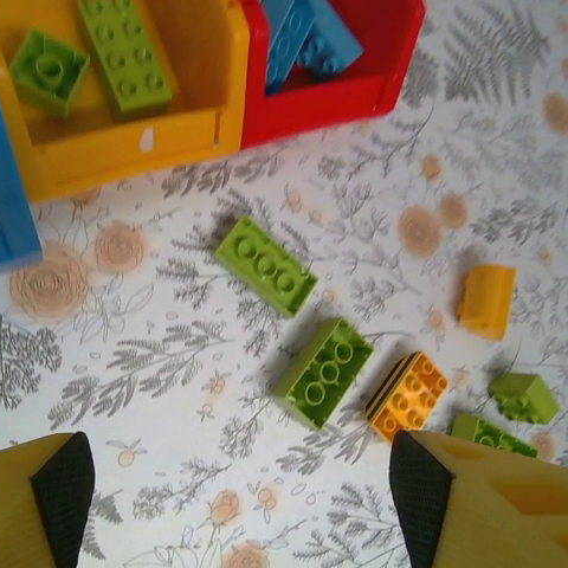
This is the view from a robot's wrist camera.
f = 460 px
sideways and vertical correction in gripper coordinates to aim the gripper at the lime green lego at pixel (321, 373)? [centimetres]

Right: 5.1 cm / down: 9.6 cm

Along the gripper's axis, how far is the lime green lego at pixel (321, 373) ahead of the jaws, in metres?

Approx. 0.156 m

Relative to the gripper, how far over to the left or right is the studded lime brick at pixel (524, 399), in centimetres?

Right: 20.5 cm

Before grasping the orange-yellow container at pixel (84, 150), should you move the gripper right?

No

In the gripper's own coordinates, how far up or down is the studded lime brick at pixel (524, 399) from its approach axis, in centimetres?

Down: 14.3 cm

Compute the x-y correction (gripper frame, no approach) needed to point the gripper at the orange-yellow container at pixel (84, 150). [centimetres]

Left: 7.3 cm / up: 3.3 cm

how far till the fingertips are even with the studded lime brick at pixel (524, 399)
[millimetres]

Approx. 188 mm

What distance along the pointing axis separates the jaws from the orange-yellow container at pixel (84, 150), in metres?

Approx. 0.156 m

